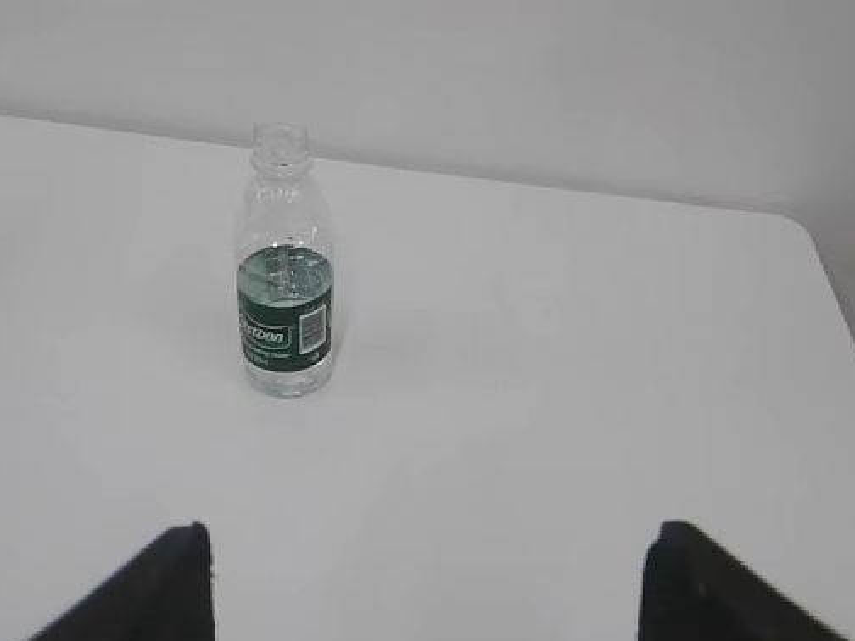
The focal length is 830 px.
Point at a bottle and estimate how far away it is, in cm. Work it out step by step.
Position in the image: (282, 238)
Opposite edges: (236, 260), (331, 260)
Apparent size = 331 - 236 = 95 px
Actual size ~ 5.4 cm
Depth = focal length * actual size / apparent size = 830 * 5.4 / 95 = 47.2 cm
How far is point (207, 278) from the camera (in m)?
0.624
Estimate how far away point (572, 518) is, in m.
0.487
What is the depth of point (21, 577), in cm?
43.0
